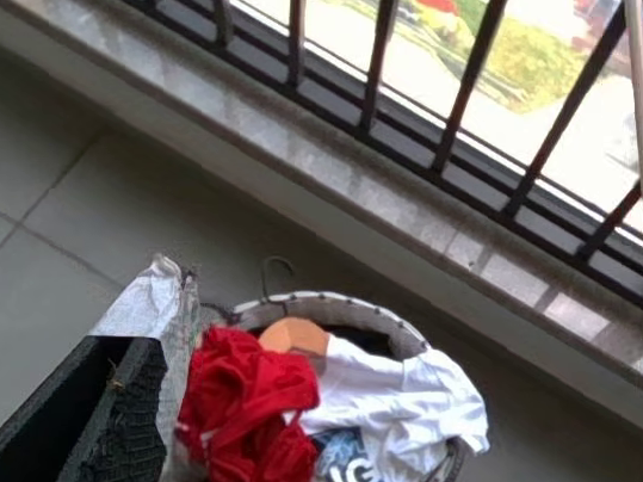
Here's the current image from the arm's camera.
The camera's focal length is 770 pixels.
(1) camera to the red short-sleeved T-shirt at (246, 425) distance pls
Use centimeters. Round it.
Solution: It's 88 cm away.
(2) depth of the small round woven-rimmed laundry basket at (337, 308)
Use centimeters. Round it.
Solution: Close to 107 cm.
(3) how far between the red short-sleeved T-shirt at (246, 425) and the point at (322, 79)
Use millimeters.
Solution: Best guess: 567 mm.
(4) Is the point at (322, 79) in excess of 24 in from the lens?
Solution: yep
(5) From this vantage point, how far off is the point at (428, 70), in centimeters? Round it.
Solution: Somewhere near 106 cm.
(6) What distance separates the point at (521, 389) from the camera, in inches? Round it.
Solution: Around 52 in.
